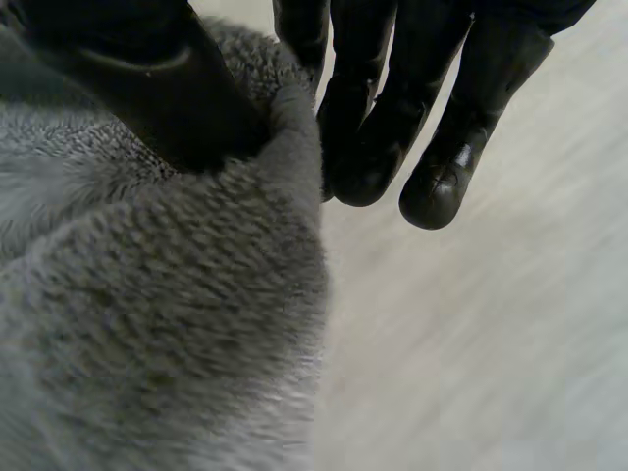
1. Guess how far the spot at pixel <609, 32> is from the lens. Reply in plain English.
The spot at pixel <609, 32> is at a depth of 0.491 m.
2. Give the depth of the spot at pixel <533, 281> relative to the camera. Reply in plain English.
The spot at pixel <533, 281> appears at a camera distance of 0.465 m.
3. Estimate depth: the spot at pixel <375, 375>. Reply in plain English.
The spot at pixel <375, 375> has a depth from the camera of 0.491 m.
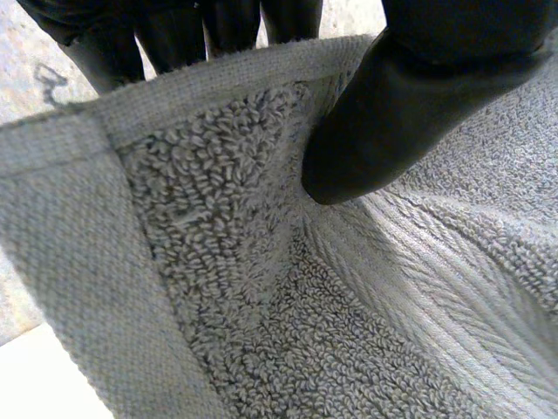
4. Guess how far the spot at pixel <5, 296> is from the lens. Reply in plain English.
The spot at pixel <5, 296> is at a depth of 0.438 m.
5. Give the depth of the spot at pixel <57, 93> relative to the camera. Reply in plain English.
The spot at pixel <57, 93> appears at a camera distance of 0.437 m.
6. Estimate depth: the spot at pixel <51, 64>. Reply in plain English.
The spot at pixel <51, 64> has a depth from the camera of 0.431 m.
